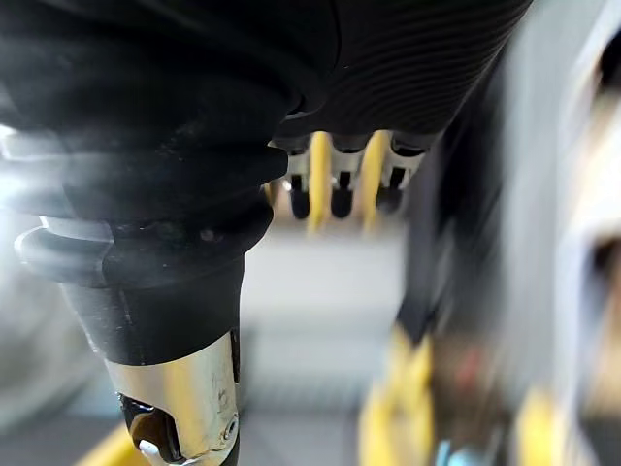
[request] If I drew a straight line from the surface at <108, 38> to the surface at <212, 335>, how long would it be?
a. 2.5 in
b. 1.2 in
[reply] a
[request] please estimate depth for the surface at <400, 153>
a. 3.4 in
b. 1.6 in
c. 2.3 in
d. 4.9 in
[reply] d
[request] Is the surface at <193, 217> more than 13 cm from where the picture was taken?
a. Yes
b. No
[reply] b
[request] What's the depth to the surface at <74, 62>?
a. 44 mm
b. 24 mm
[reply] a
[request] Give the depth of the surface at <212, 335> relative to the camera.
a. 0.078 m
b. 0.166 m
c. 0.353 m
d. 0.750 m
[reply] a
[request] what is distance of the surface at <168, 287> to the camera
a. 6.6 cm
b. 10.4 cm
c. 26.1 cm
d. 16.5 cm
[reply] a
